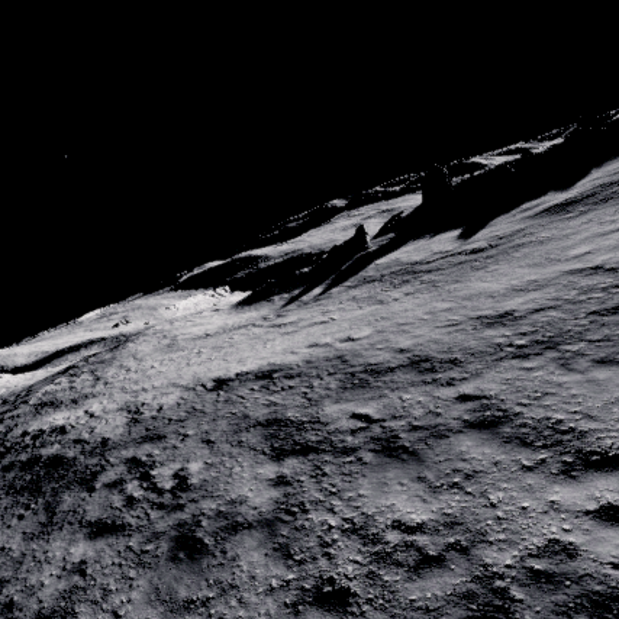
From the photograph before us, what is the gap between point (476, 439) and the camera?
7715 mm

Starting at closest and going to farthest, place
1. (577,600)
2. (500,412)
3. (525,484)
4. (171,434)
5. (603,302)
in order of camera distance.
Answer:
(577,600), (525,484), (500,412), (603,302), (171,434)

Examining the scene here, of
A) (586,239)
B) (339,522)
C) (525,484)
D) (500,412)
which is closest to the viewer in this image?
(525,484)

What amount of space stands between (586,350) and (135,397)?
16.3m

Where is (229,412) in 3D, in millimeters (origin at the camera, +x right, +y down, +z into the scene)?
(-2315, 3106, 13653)

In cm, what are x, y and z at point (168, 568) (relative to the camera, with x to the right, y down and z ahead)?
(-239, 447, 779)

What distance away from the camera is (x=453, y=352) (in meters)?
11.8

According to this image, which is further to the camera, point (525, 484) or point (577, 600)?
point (525, 484)

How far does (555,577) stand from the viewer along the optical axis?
472 centimetres

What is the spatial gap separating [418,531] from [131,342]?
94.8 feet

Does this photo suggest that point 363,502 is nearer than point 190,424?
Yes

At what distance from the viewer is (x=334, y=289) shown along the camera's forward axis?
3067 centimetres

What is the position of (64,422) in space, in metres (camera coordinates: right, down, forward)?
(-9.78, 4.65, 18.96)

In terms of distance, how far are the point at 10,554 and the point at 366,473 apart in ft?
27.0

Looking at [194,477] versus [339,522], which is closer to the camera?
[339,522]

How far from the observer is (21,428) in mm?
20317

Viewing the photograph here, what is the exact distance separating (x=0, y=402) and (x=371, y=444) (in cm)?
3284

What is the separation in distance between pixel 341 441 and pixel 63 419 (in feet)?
48.5

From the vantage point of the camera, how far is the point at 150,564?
8120 mm

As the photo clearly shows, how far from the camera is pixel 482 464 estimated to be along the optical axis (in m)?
7.07

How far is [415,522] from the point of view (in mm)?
6460

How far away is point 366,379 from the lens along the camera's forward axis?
12.3 m

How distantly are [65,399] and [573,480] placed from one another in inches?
892
